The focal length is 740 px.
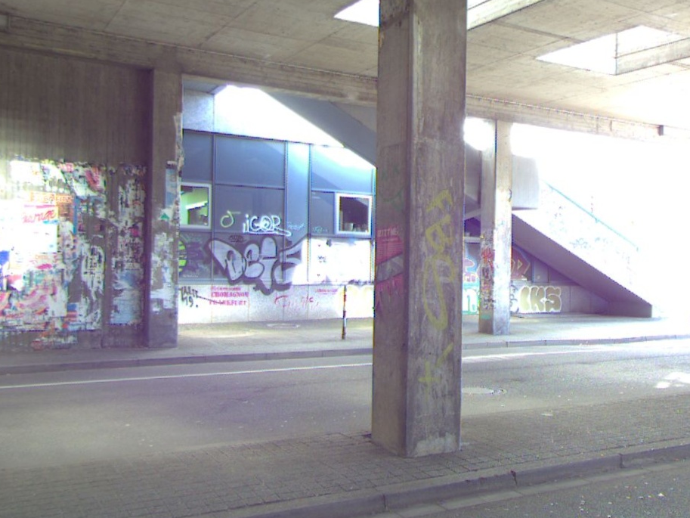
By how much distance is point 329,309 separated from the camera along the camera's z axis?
18037mm

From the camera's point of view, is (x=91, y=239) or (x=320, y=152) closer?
(x=91, y=239)

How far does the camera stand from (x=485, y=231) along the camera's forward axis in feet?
51.9

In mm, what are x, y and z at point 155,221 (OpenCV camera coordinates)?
(-3089, -589, 12539)

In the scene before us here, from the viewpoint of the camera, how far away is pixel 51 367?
10.5 m

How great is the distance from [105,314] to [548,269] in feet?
43.2

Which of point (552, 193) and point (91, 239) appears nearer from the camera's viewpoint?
point (91, 239)

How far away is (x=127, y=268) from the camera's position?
12586mm

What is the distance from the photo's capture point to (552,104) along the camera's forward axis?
16.4 meters

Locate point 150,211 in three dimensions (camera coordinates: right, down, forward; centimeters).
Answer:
(-315, -75, 1249)

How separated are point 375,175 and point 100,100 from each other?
27.2 ft

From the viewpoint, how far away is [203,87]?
16.6 meters

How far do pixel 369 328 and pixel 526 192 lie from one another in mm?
12164

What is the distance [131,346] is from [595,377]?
7.15 m

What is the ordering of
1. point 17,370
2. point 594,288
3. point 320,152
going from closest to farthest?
point 17,370
point 320,152
point 594,288

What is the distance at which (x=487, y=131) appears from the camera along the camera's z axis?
15806mm

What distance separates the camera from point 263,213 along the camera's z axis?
17298mm

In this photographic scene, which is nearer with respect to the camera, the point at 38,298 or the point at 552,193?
the point at 38,298

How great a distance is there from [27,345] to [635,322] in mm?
13190

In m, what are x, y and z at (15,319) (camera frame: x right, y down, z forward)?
(-4.99, 0.88, 11.79)

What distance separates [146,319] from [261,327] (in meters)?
3.09

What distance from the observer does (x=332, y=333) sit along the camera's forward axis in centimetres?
1430

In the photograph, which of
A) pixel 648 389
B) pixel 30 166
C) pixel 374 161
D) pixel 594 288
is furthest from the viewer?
pixel 594 288
